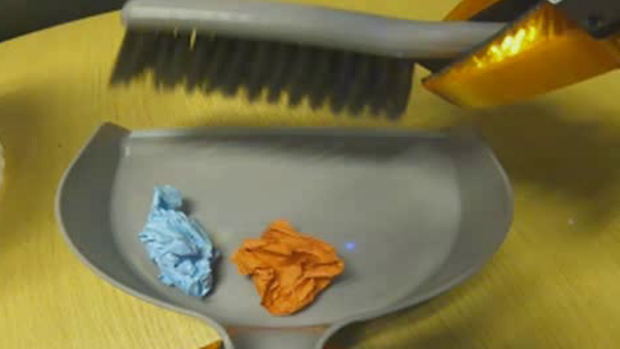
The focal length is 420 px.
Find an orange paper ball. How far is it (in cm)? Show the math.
Pixel: (288, 264)
Edges: (255, 288), (323, 241)
Apparent span = sqrt((323 - 255)^2 + (288 - 241)^2) = 83 px
True span: about 3.8 cm
Depth = focal length * true span / apparent span = 420 * 3.8 / 83 = 19.2 cm
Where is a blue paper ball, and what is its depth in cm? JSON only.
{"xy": [178, 240], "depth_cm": 19.1}
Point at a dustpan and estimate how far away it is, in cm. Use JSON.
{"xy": [361, 187], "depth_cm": 22.0}
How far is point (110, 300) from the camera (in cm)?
19.4
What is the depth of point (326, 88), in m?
0.16
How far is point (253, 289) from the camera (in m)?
0.18
